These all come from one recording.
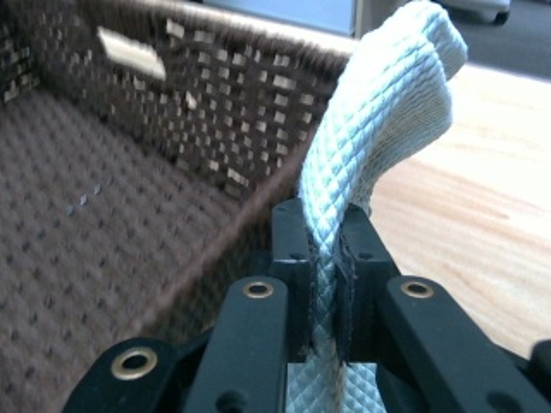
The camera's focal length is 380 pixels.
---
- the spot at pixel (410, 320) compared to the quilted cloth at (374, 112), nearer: the spot at pixel (410, 320)
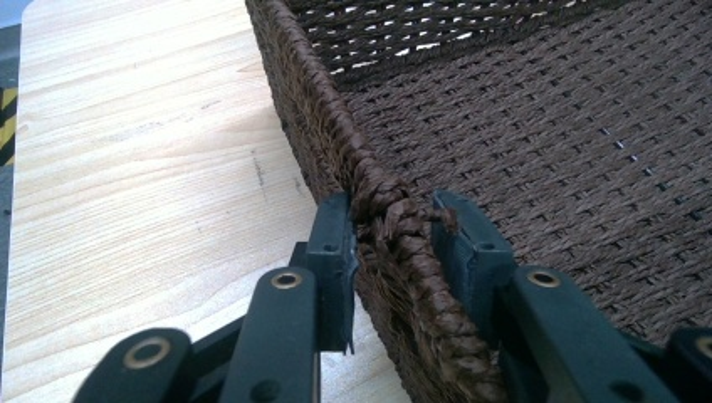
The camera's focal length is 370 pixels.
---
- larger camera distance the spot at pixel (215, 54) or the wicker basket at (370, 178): the spot at pixel (215, 54)
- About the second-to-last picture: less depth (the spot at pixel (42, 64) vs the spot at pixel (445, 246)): the spot at pixel (445, 246)
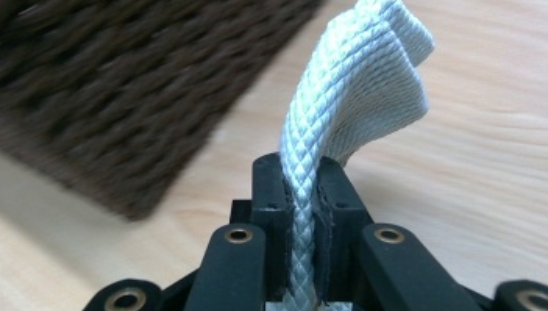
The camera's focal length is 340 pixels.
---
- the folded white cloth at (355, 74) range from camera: 9.2 centimeters
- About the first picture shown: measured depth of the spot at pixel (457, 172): 27.7 centimeters
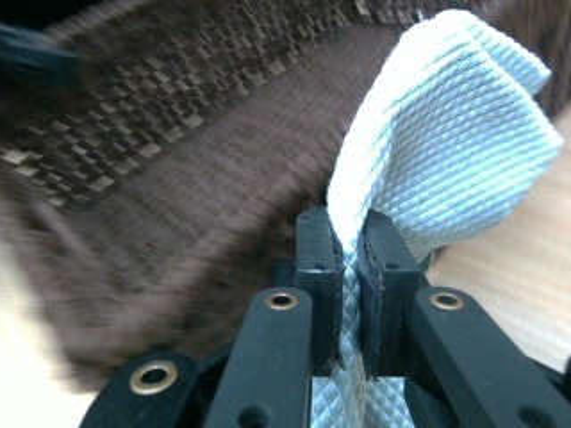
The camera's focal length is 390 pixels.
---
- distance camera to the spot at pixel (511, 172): 11.4 centimeters
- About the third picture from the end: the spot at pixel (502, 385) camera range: 6.2 centimeters
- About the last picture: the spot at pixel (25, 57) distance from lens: 25.2 centimeters
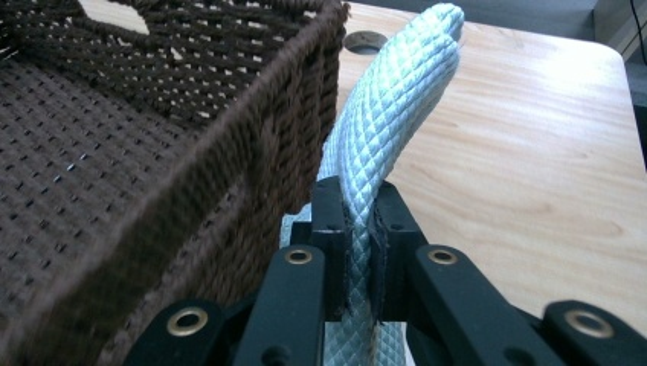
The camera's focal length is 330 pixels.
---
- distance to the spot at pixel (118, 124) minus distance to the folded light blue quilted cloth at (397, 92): 19.2 centimeters
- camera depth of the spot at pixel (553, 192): 23.6 centimeters
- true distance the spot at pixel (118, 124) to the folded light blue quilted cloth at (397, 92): 27.5 centimeters
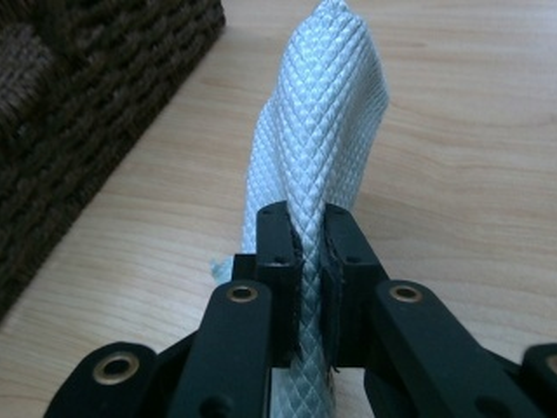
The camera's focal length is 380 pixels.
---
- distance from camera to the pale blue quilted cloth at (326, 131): 9.5 centimeters
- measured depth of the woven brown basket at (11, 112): 16.0 centimeters
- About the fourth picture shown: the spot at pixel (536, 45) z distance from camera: 20.2 centimeters
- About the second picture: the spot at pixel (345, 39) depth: 23.0 centimeters
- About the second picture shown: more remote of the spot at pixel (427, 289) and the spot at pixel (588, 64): the spot at pixel (588, 64)
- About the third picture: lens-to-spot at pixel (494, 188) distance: 16.6 centimeters
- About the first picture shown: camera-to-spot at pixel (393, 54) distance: 8.8 centimeters
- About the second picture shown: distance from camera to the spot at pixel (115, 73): 28.5 centimeters
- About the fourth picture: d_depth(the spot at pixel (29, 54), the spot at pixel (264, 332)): 19.3 centimeters
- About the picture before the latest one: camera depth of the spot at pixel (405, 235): 7.6 centimeters
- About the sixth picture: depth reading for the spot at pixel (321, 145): 9.5 centimeters
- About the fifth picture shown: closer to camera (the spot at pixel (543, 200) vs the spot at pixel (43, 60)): the spot at pixel (543, 200)
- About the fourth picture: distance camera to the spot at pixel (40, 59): 25.7 centimeters
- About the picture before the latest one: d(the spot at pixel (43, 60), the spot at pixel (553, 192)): 48.2 centimeters
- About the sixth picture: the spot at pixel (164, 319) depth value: 16.8 centimeters
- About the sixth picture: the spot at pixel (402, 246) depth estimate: 17.3 centimeters
